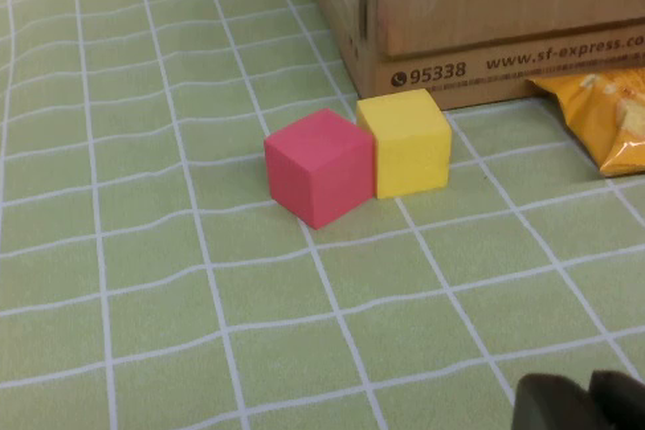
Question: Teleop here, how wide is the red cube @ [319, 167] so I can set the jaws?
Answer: 57 millimetres

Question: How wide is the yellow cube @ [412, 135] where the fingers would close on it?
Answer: 35 millimetres

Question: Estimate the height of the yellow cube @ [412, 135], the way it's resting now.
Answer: 37 millimetres

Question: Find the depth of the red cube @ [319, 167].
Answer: 353 millimetres

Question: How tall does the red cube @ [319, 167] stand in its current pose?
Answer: 36 millimetres

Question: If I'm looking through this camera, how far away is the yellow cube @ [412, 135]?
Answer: 364 millimetres

